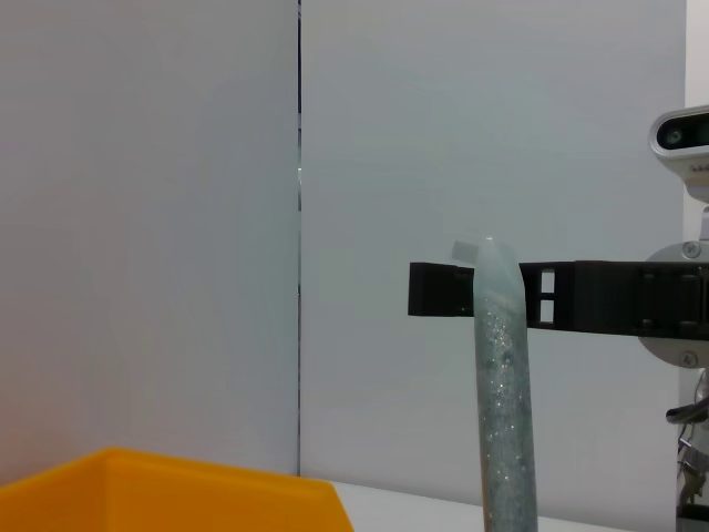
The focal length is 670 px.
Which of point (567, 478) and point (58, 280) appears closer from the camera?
point (58, 280)

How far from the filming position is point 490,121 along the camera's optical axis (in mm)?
702

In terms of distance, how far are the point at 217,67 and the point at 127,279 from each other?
0.235 meters

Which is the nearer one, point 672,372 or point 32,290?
point 32,290

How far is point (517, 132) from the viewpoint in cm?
69.1

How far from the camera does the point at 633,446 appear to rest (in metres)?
0.659

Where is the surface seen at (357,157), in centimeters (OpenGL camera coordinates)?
(1.2, 12.6, -76.3)

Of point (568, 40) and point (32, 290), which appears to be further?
point (568, 40)

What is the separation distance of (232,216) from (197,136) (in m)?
0.089

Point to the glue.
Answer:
(501, 376)

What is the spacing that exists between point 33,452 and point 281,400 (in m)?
0.332

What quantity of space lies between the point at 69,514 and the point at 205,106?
369 mm

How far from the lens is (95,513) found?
479 millimetres

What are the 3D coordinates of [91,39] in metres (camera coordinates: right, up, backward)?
(-0.193, 0.174, -0.516)

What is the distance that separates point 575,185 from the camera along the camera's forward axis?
671 millimetres

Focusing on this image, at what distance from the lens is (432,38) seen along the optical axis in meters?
0.724

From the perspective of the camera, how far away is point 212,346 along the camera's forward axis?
652 millimetres

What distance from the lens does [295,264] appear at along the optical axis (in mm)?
791
